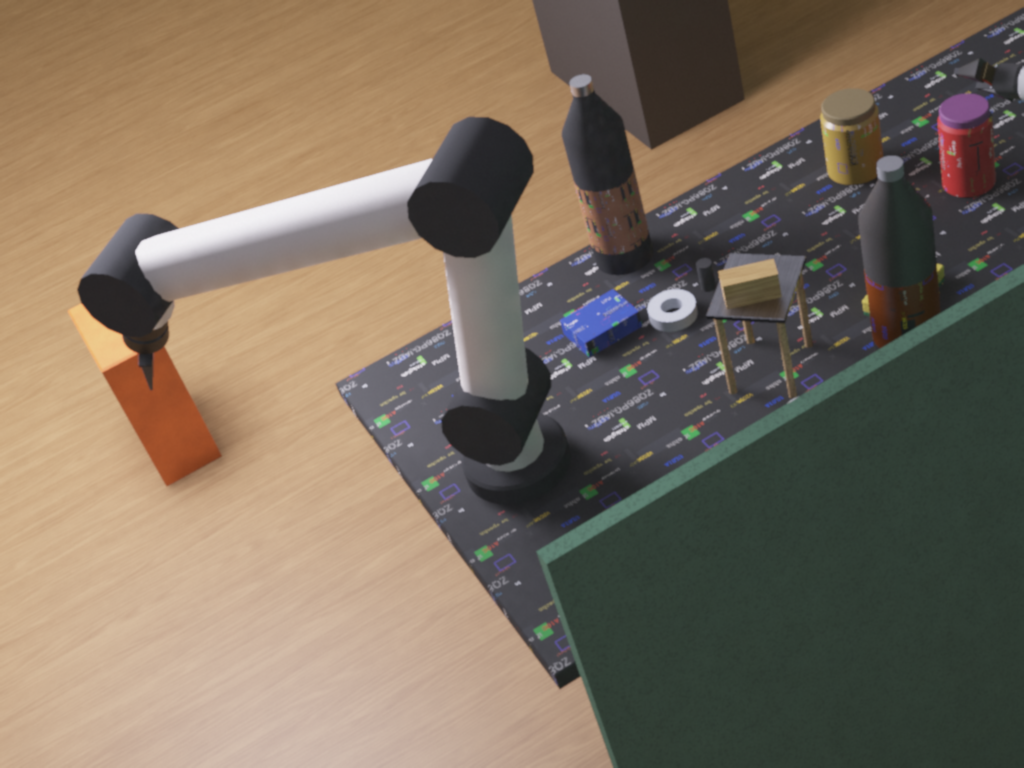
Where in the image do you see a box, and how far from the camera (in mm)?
(601, 323), 2251 mm

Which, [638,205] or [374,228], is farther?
[638,205]

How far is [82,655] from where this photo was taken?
292.4 cm

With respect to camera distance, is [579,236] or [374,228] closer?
[374,228]

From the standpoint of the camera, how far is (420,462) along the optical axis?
85.78 inches

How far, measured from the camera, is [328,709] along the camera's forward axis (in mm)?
2698

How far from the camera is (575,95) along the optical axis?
219.1cm

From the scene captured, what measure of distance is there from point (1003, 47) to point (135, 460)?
1.844 metres

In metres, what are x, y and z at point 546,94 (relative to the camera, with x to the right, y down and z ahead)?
(0.084, -0.701, 3.897)

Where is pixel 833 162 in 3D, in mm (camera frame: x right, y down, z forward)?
(473, -326, 2366)

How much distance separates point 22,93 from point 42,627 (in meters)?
2.075

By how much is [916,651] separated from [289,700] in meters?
1.220

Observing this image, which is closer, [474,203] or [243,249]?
[474,203]

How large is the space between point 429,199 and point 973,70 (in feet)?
2.491

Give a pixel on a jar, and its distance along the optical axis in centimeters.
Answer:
[966,145], 223.2 centimeters

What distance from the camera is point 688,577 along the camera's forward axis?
63.37 inches

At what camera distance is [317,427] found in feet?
10.564

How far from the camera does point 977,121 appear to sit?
87.00 inches

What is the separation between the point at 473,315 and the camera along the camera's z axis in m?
1.883
